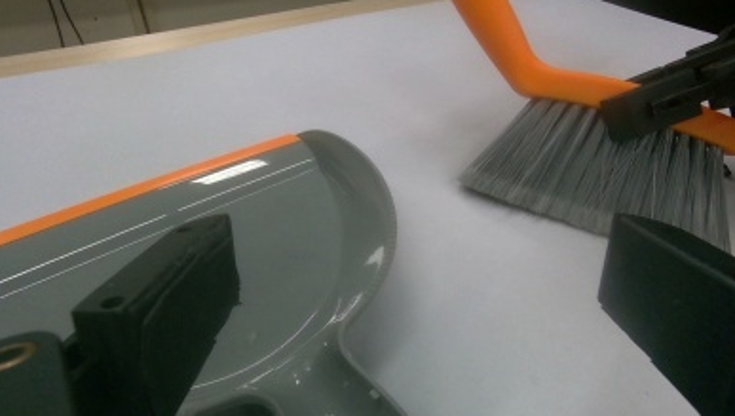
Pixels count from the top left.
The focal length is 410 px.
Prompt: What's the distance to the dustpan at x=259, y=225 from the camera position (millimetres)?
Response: Roughly 205 millimetres.

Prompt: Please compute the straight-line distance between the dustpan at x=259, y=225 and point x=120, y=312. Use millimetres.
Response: My estimate is 148 millimetres.

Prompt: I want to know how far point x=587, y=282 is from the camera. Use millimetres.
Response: 193 millimetres or so.

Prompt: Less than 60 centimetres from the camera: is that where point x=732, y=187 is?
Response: Yes.

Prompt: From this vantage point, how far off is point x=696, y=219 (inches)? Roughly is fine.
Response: That's 8 inches.

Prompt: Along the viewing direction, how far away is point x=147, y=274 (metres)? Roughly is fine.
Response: Somewhere near 0.07 metres.

